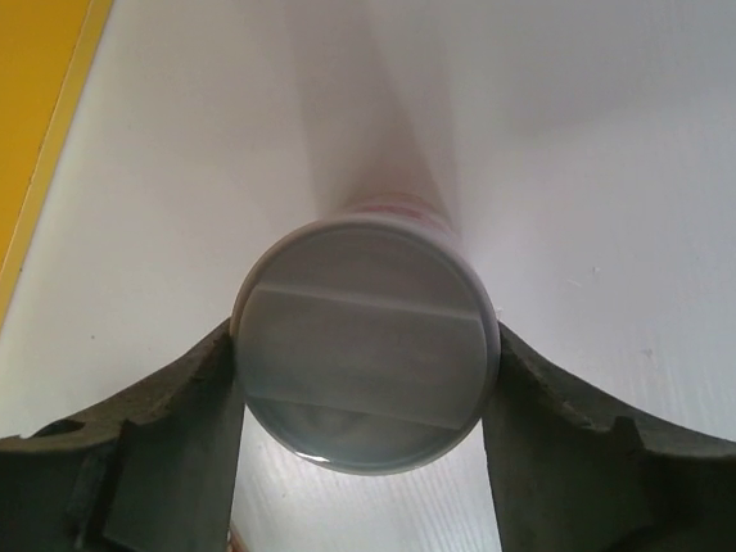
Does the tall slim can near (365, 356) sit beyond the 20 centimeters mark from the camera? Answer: no
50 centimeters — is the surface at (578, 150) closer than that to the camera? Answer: yes
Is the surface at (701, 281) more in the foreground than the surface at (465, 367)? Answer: no
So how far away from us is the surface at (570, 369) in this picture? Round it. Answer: 24 centimeters
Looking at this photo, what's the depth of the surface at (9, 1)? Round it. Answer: 22 centimeters
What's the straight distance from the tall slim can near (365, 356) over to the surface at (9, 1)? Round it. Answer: 24 centimeters
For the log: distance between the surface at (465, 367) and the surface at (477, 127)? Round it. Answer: 14 centimeters
